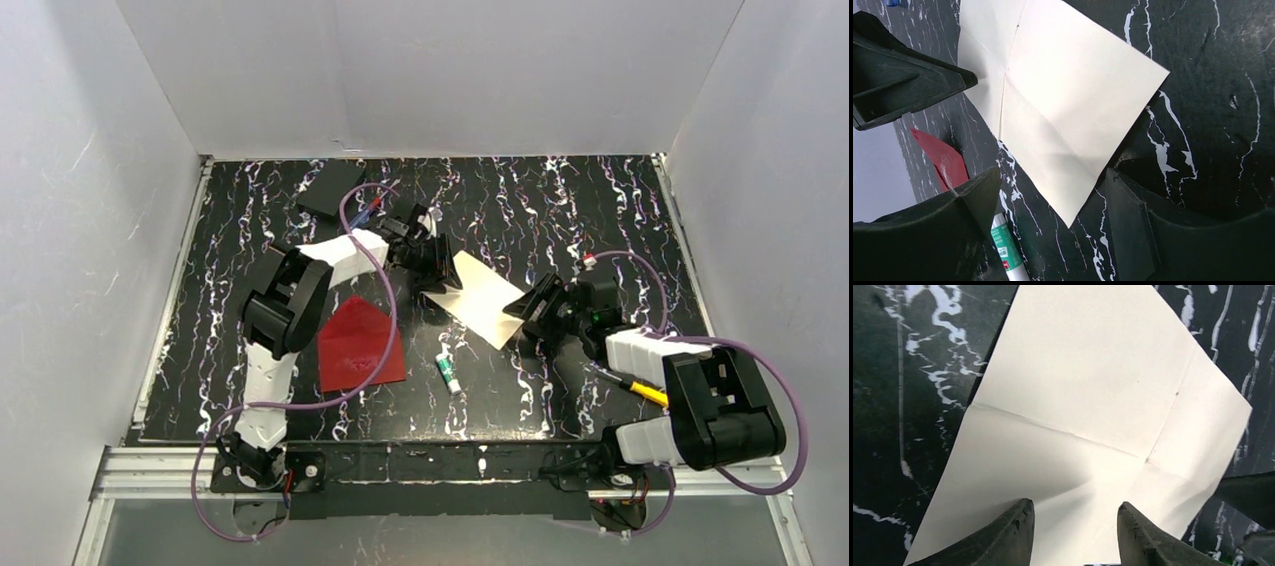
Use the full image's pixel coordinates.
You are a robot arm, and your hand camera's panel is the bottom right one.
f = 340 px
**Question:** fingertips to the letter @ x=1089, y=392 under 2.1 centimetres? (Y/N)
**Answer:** N

